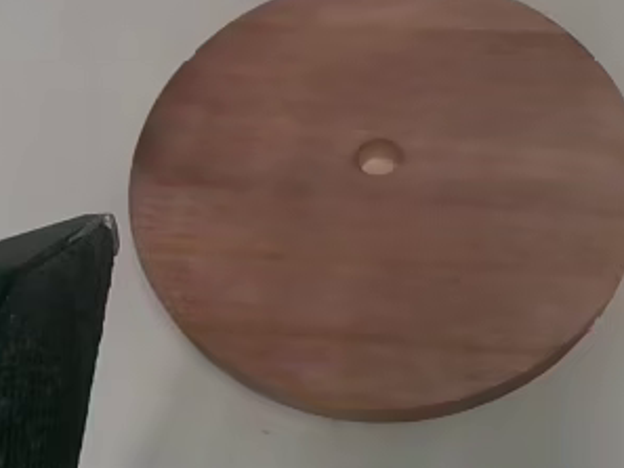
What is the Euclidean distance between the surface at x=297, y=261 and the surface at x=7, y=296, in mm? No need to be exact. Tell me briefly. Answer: Roughly 142 millimeters in a straight line.
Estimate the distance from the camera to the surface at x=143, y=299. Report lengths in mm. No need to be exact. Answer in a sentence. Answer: I'd estimate 225 millimeters.
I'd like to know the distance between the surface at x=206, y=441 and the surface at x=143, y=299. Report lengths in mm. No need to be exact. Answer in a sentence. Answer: My estimate is 43 millimeters.
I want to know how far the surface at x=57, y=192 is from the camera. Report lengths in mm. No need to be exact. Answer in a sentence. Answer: That's 246 millimeters.
